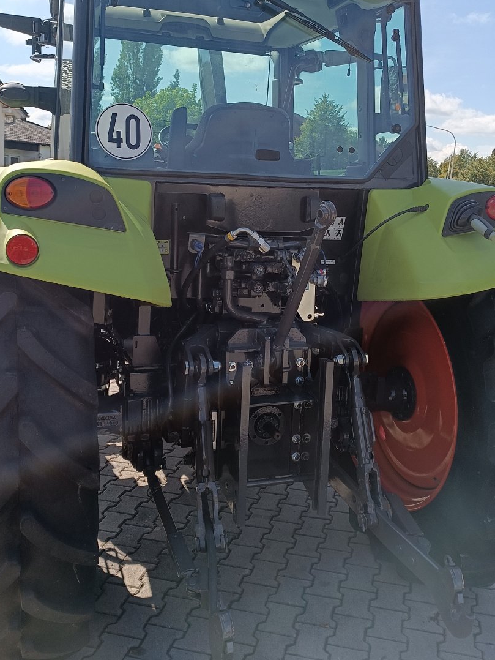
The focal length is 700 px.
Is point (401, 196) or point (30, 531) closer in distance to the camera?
point (30, 531)

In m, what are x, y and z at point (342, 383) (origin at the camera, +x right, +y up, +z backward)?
(0.39, -0.22, -2.85)

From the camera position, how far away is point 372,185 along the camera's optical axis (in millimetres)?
2938

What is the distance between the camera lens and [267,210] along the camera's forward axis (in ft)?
9.06

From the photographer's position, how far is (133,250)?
2.27m

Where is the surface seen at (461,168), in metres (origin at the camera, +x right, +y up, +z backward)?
(22.45, 16.96, -72.44)

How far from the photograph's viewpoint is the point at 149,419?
2.81 m

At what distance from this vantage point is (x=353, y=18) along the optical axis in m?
2.92

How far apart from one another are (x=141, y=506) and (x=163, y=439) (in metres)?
0.65

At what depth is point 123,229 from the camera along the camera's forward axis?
7.51 ft

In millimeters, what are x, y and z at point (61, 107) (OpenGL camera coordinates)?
(-819, 980, -3042)

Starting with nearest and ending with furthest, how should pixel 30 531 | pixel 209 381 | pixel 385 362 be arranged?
1. pixel 30 531
2. pixel 209 381
3. pixel 385 362

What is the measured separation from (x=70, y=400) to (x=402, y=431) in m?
1.66

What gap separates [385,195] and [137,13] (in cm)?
124

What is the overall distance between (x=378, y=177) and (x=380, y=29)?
64 cm

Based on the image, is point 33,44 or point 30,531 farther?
point 33,44

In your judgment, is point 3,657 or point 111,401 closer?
point 3,657

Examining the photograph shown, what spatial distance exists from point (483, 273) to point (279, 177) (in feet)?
2.87

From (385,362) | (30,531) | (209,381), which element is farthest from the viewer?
(385,362)

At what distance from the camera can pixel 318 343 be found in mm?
2760

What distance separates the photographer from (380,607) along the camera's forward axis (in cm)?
299

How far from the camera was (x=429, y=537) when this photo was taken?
9.48ft

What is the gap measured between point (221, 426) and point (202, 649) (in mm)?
821
